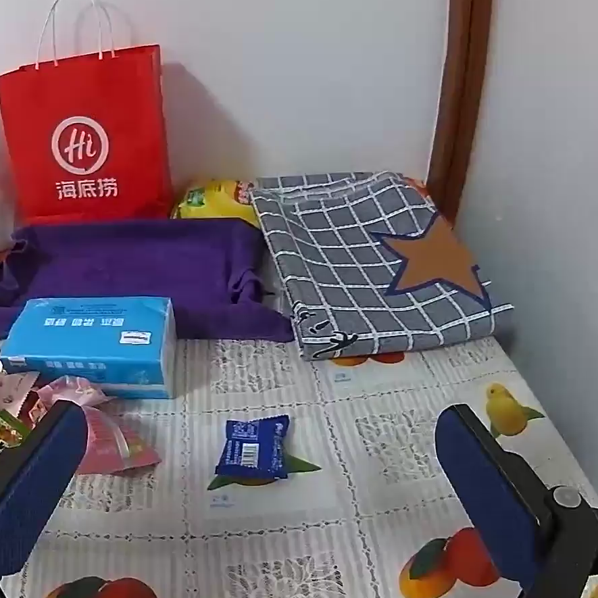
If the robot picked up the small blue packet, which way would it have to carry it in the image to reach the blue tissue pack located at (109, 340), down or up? Up
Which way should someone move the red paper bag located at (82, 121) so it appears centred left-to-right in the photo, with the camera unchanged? Right
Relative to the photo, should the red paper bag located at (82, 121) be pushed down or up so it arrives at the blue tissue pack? Down
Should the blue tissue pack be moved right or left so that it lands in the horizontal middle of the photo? Right
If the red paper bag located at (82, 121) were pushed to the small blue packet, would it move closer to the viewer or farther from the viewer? Closer
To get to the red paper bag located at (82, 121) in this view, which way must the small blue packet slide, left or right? Left
